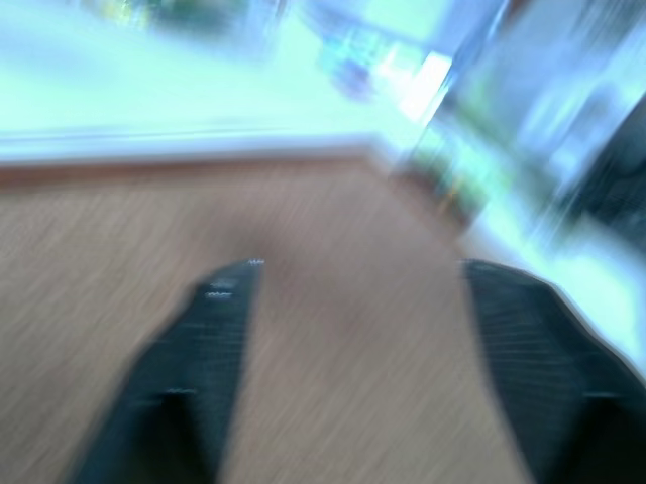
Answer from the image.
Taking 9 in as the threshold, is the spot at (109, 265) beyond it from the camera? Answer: no
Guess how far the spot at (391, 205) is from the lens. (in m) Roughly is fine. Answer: Its depth is about 0.33 m.
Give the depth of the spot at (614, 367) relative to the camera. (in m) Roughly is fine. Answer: 0.06 m from the camera.
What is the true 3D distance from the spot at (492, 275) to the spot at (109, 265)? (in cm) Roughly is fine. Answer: Looks like 14 cm.
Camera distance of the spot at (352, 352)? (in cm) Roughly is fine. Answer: Close to 19 cm.
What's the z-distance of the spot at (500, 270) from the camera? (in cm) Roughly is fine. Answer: 10 cm.
